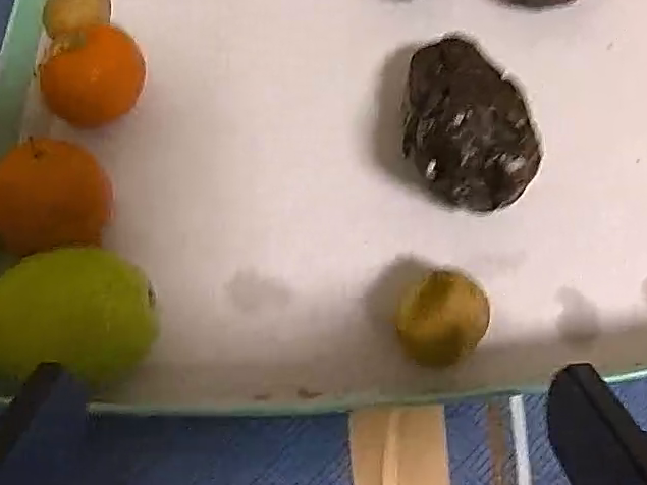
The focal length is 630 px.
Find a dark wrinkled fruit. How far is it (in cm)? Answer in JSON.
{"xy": [469, 136], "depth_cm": 15.4}
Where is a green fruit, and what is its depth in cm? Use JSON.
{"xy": [78, 310], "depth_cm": 14.6}
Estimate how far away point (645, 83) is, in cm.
18.8
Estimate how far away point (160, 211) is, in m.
0.19
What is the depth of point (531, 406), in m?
0.15
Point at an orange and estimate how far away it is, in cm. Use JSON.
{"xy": [45, 195], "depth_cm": 16.6}
